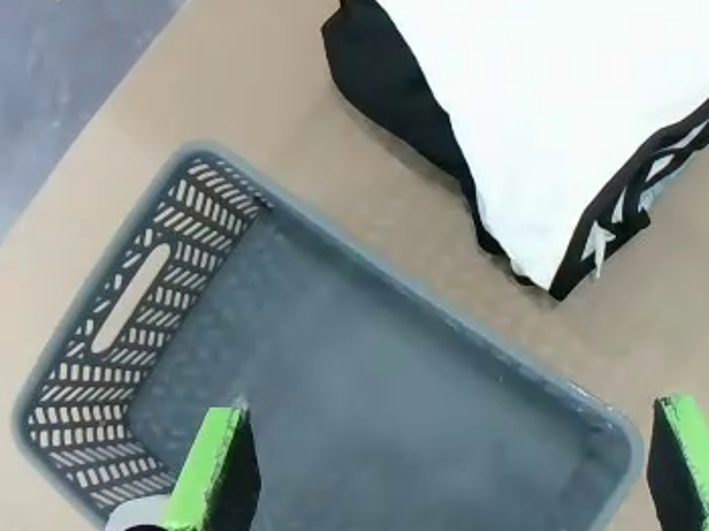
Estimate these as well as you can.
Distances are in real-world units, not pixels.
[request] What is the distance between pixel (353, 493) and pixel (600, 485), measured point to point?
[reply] 176 millimeters
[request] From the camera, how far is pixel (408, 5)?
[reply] 418 millimeters
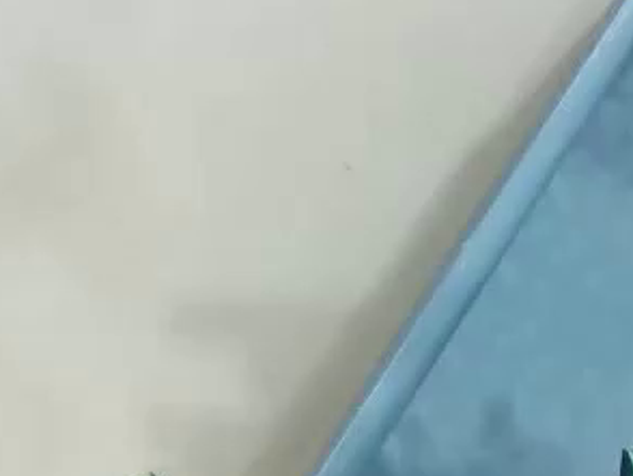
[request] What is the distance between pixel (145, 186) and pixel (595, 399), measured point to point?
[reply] 165 millimeters
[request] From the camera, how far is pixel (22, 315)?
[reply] 246 millimeters
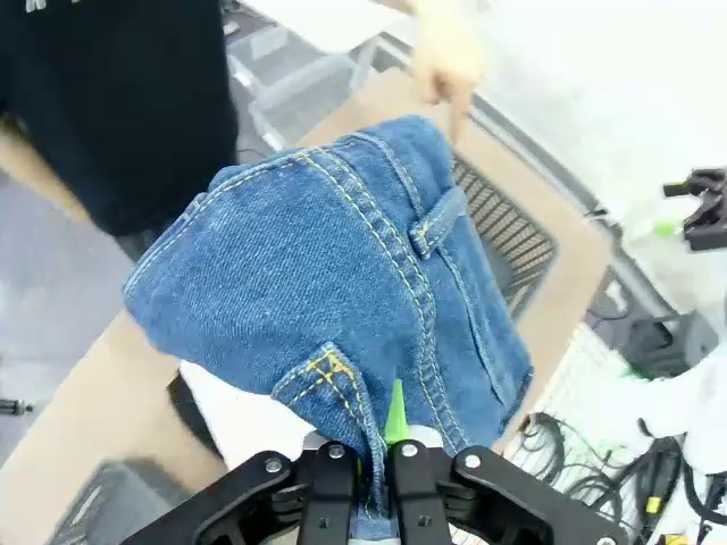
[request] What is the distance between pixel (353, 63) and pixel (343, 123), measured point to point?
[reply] 1343 millimeters
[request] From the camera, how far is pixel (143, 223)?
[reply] 697 millimeters
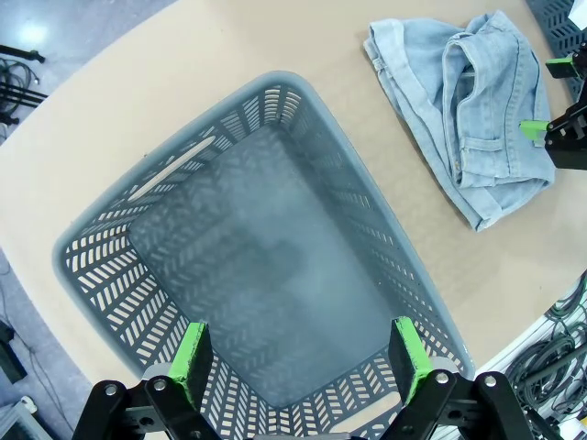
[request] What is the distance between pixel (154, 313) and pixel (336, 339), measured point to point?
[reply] 199 millimeters
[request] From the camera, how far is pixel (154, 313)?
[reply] 287 millimeters
